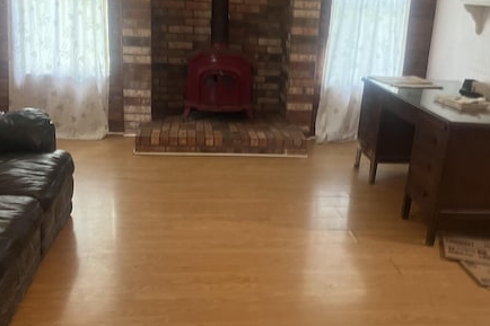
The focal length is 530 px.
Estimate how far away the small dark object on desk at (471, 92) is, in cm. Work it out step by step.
Edges: (458, 91), (482, 96)
True size ≈ 16.0 cm
Size in pixels = √((482 - 458)² + (96 - 91)²) = 25 px
Distance from the camera = focal length × true size / size in pixels = 530 × 16.0 / 25 = 339.2 cm
